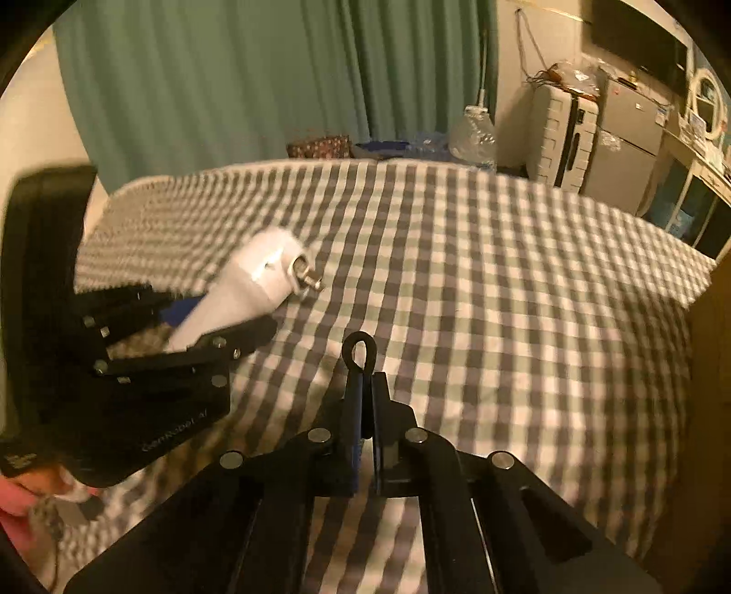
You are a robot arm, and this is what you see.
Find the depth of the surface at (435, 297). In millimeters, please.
Around 168 mm.

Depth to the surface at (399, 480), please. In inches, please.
It's roughly 2.6 in from the lens.

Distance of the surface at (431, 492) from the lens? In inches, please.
About 2.2 in.

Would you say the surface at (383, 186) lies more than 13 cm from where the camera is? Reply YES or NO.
YES

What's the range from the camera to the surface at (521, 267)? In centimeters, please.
Around 17.0 cm.

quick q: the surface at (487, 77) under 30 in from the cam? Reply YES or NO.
NO

